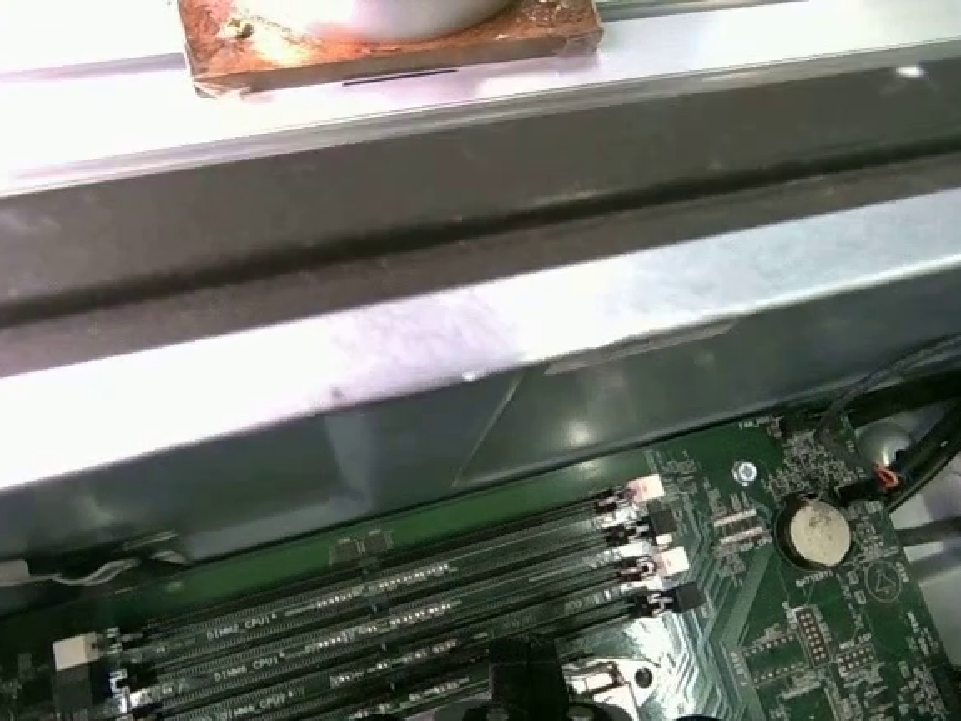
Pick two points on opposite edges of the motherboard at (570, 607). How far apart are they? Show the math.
Actual size ≈ 25.3 cm
Endpoints: (42, 609), (924, 607)
Size in the image = √((924 − 42)² + (609 − 607)²) = 882 px
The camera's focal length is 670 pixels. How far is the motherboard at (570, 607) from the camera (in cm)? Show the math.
Depth = focal length × actual size ÷ size in the image = 670 × 25.3 ÷ 882 = 19.2 cm
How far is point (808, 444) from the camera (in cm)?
21.3
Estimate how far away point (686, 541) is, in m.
0.198
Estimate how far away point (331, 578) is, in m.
0.179
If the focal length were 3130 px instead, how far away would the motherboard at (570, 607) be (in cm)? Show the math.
Depth = focal length × actual size ÷ size in the image = 3130 × 25.3 ÷ 882 = 89.8 cm
